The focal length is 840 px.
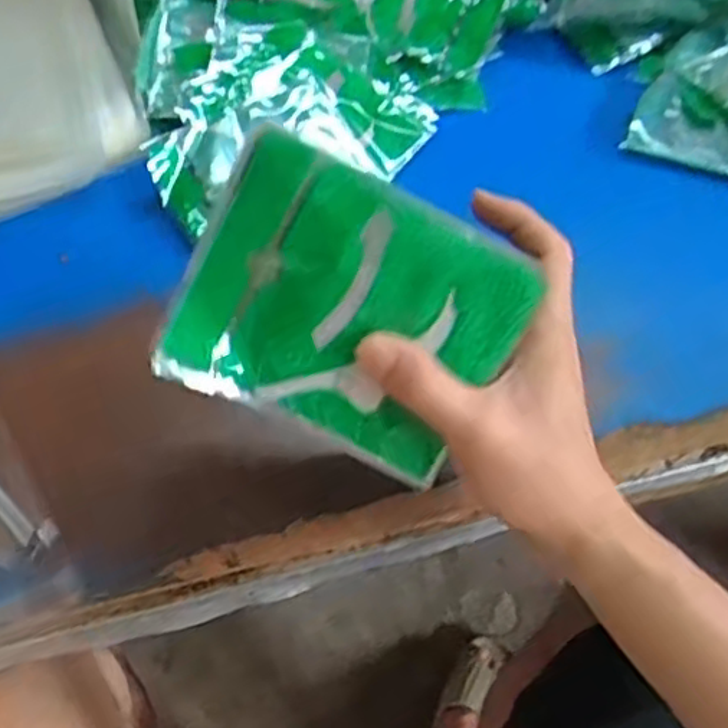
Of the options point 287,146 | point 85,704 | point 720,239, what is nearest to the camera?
point 287,146

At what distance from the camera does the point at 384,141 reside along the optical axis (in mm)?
596

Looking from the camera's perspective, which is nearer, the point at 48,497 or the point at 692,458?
the point at 48,497

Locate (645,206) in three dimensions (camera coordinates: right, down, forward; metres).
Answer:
(0.211, -0.118, 0.659)

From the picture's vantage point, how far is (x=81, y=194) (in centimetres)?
55.8

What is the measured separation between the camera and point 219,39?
59.7 cm

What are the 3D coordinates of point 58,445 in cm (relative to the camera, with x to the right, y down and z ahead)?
(-16.2, 4.3, 43.3)

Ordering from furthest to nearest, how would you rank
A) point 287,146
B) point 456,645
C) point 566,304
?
point 456,645, point 566,304, point 287,146

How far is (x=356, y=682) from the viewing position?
1175 mm

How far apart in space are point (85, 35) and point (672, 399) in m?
0.542

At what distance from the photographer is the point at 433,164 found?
24.63 inches

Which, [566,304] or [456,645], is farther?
[456,645]

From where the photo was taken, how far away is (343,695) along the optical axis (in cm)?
116.9

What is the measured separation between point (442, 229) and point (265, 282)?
76 millimetres

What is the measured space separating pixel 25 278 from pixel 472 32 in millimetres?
359

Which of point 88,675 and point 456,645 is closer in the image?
point 88,675

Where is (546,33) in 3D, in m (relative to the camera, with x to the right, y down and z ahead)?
(0.141, -0.258, 0.681)

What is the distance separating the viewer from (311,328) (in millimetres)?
357

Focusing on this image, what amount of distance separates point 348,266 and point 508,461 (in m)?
0.104

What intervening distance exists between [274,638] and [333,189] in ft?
3.098

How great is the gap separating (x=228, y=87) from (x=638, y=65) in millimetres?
316

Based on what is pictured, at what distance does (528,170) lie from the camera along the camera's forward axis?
65.0 cm

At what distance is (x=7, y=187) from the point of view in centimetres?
54.9
